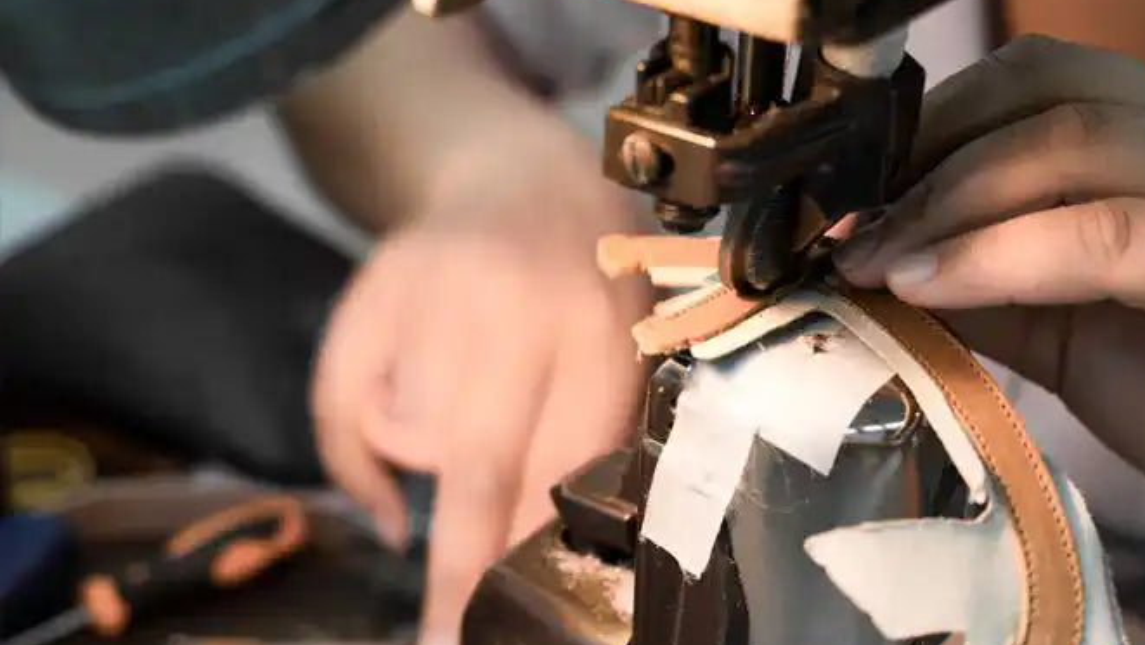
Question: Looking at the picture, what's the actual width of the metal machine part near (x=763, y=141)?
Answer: around 0.055 m

